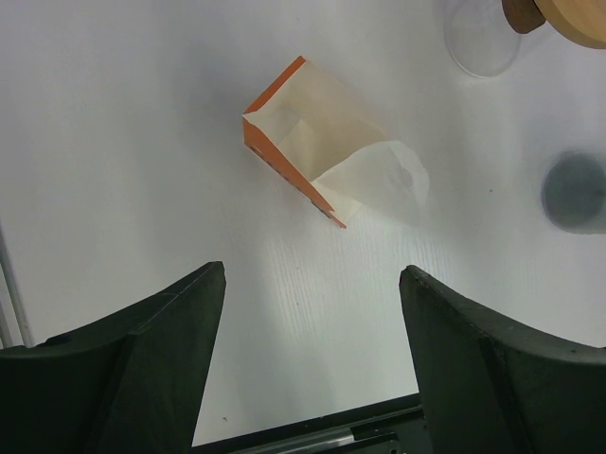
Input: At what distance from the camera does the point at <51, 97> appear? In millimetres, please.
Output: 325 millimetres.
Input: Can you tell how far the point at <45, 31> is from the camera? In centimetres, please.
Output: 31.9 centimetres.
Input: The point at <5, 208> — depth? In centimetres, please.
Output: 33.0 centimetres.
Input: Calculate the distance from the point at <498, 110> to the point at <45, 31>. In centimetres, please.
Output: 43.6 centimetres.
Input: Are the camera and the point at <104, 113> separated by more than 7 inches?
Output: Yep.
